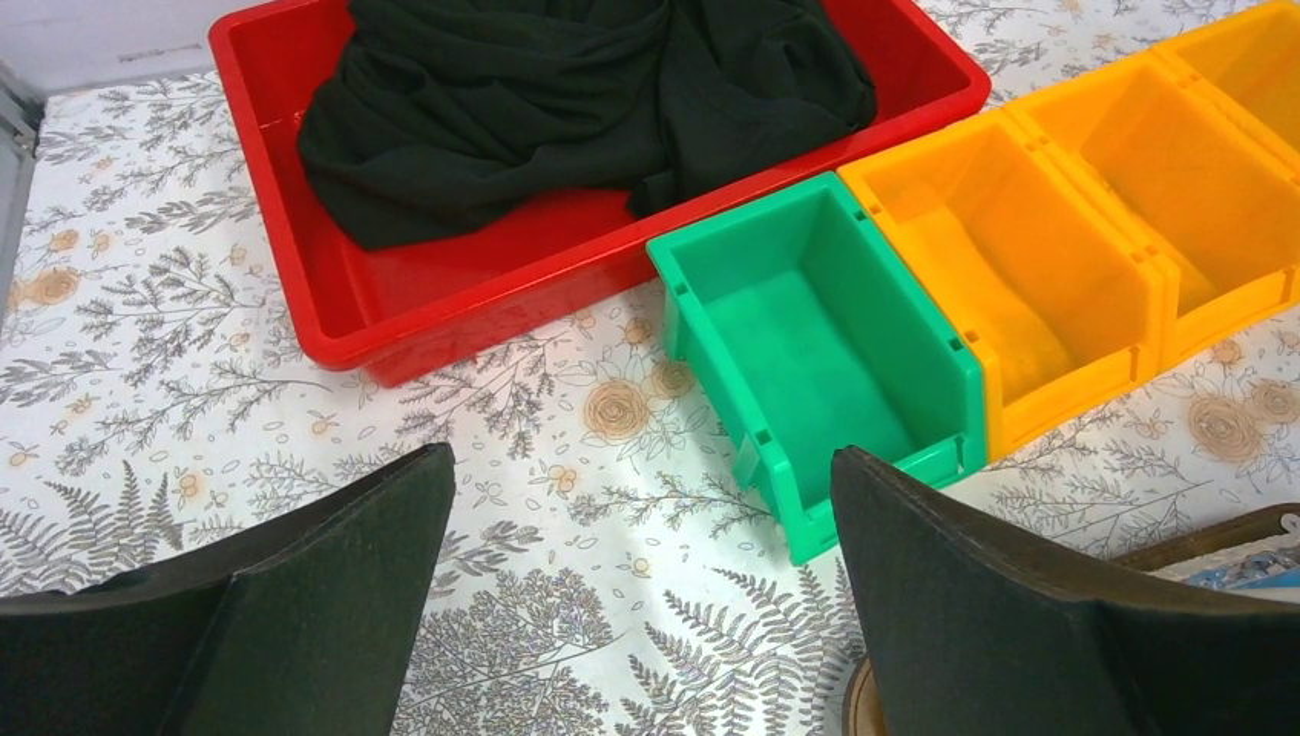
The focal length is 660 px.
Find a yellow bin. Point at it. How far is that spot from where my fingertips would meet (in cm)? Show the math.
Where the fingertips would meet: pixel (643, 458), depth ≈ 14.9 cm
Yellow bin: pixel (1044, 284), depth ≈ 40.9 cm
Ahead = object depth - fingertip depth = 40.9 - 14.9 = 26.0 cm
Right of the fingertips ≈ 24.7 cm
Down from the fingertips ≈ -7.6 cm
Total distance = √(ahead² + right² + down²) = √(26.0² + 24.7² + (-7.6)²) = 36.7 cm
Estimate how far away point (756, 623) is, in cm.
34.7
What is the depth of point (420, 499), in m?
0.129
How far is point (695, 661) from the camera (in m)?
0.340
